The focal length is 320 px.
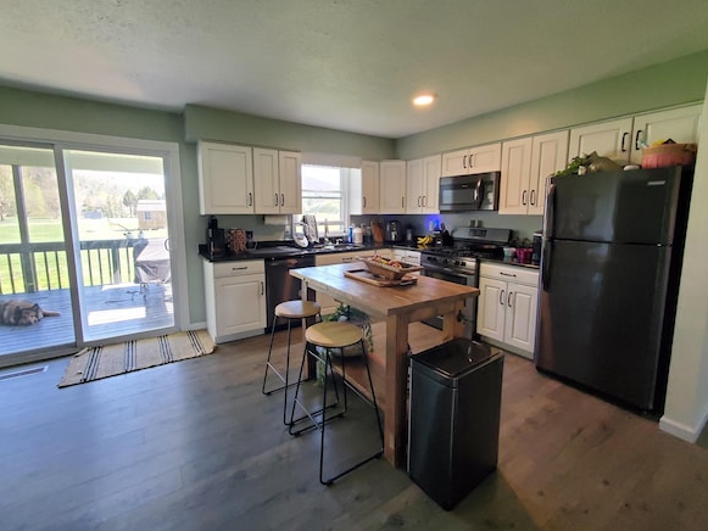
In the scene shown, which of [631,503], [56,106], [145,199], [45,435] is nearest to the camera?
[631,503]

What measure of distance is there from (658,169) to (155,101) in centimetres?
412

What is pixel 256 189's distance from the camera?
145 inches

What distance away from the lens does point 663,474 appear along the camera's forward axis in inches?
73.7

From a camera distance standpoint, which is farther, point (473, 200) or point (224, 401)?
point (473, 200)

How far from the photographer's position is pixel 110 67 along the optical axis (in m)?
2.32

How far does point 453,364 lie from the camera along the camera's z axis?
162 centimetres

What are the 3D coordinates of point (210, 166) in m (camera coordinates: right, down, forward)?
(-1.54, -1.06, 3.36)

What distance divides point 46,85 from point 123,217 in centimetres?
128

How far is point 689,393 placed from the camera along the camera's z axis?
2.13m

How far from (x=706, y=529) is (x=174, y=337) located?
4163 mm

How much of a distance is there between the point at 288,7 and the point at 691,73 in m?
2.79

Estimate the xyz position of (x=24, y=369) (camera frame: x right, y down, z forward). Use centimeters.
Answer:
(-300, 95, 287)

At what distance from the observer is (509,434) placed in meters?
2.17

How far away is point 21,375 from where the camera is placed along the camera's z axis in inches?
109

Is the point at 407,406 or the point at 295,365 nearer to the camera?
the point at 407,406

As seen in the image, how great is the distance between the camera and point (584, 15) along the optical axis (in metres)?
1.80

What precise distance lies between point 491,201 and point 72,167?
433 centimetres

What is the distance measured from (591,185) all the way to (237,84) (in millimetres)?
2903

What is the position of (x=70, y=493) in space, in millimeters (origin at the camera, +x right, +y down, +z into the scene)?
(-1456, 1166, 1637)

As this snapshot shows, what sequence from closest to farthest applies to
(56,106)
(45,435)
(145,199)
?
(45,435) → (56,106) → (145,199)

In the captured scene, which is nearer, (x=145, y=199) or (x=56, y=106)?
(x=56, y=106)

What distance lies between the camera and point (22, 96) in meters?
2.71
